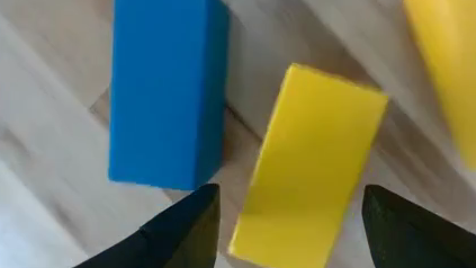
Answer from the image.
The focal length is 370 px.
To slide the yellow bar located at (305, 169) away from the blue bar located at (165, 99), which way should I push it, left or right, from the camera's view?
right
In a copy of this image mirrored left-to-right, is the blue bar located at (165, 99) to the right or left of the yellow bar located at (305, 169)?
right
